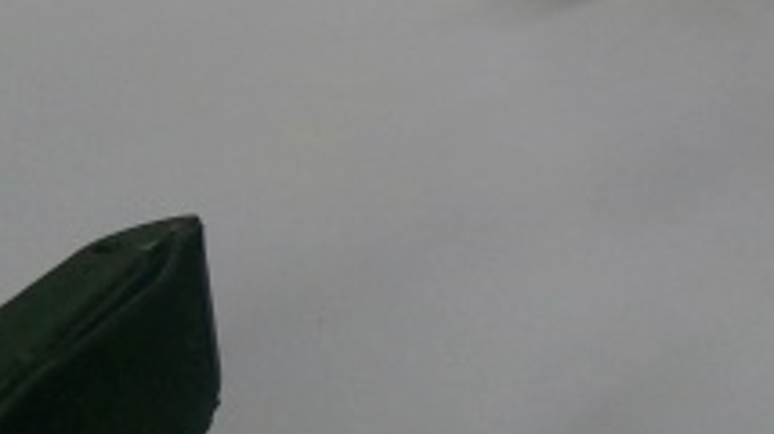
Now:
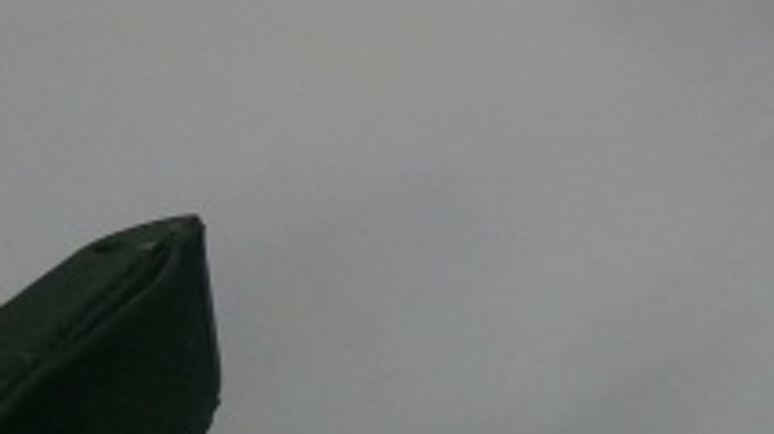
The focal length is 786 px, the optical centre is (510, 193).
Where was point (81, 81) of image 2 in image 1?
[62, 173]
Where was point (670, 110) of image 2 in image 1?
[630, 188]
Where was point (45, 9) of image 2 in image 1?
[32, 100]
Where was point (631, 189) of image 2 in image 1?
[586, 272]
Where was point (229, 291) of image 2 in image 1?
hidden
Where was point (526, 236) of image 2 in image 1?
[481, 323]
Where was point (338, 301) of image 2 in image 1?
[296, 394]
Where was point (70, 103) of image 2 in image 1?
[51, 196]
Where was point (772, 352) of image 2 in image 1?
out of view
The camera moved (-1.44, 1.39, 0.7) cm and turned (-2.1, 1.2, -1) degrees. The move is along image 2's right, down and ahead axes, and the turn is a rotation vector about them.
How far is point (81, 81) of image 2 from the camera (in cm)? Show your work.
Match in image 1: (62, 173)
Lens distortion: small
Corrected for the turn = (62, 173) rotated by (2.1, -1.2, 1) degrees = (40, 136)
Disparity in y = 136 - 81 = 55 px
Pixels from centre = 136 - 193 = -57 px
Depth = (focal length · move down - pixels from centre · move ahead) / disparity = (786 · 1.39 - (-57) · 0.7) / 55 = (1092.54 - (-39.9)) / 55 = 1132.44 / 55 = 20.6 cm
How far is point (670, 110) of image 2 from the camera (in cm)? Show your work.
Match in image 1: (630, 188)
Lens distortion: small
Corrected for the turn = (630, 188) rotated by (2.1, -1.2, 1) degrees = (614, 161)
Disparity in x = 614 - 670 = -56 px
Pixels from centre = 614 - 510 = 104 px
Depth = (focal length · move right - pixels from centre · move ahead) / disparity = (786 · (-1.44) - 104 · 0.7) / (-56) = (-1131.84 - 72.8) / (-56) = -1204.64 / (-56) = 21.5 cm
